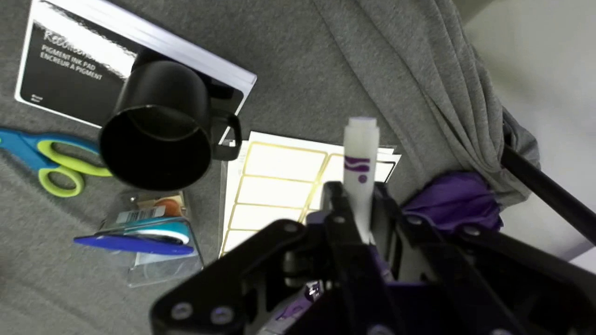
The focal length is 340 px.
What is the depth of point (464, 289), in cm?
8.4
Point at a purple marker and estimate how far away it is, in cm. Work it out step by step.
Location: (361, 133)
Edge pixels: (343, 178), (374, 180)
Span in the image = √((374 − 343)² + (180 − 178)²) = 31 px
Physical span ≈ 1.4 cm
Depth = focal length × physical span ÷ span in the image = 340 × 1.4 ÷ 31 = 15.4 cm
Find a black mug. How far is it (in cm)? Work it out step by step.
Location: (160, 148)
Edge pixels: (146, 189), (201, 79)
Span in the image = √((201 − 146)² + (189 − 79)²) = 123 px
Physical span ≈ 10.7 cm
Depth = focal length × physical span ÷ span in the image = 340 × 10.7 ÷ 123 = 29.6 cm
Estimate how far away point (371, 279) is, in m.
0.088
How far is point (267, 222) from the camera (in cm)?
50.0
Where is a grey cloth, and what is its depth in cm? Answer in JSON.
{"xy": [348, 58], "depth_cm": 36.5}
